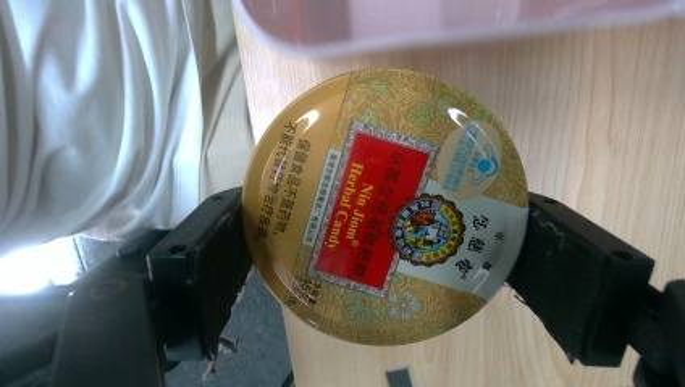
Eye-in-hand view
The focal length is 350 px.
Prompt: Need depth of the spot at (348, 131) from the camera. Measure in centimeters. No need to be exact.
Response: Approximately 8 cm.

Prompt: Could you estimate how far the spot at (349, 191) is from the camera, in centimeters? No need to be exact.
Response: About 8 cm.

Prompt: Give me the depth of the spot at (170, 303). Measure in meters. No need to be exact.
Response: The camera is 0.07 m from the spot at (170, 303).

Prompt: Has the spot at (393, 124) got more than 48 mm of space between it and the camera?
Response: yes

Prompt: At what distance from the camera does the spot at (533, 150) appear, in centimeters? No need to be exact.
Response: Roughly 25 cm from the viewpoint.

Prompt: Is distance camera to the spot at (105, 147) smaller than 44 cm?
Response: yes

